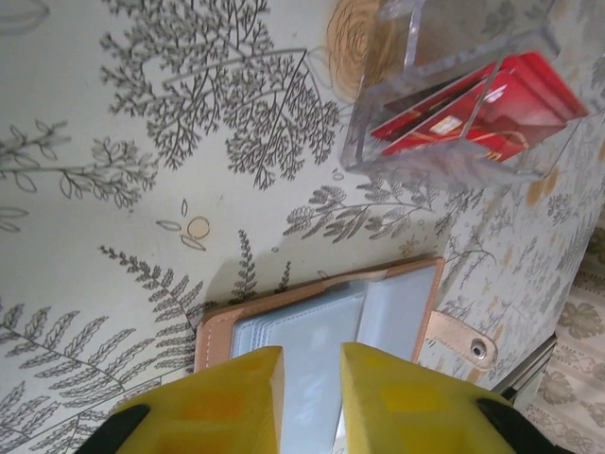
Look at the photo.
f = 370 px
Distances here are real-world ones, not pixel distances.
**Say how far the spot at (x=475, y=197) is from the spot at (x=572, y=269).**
Close to 43.9 centimeters.

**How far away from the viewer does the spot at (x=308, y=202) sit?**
I'd say 14.4 centimeters.

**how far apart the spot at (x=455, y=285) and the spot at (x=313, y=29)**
I'd say 21.1 centimeters.

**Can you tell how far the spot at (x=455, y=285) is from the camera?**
I'd say 26.8 centimeters.

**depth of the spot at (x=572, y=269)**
Looks like 55.8 centimeters.

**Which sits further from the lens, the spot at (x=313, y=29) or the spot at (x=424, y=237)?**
The spot at (x=424, y=237) is the farther one.

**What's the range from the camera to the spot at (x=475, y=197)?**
24.5 centimeters from the camera.

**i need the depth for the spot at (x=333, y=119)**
The spot at (x=333, y=119) sits about 13.9 centimeters away.

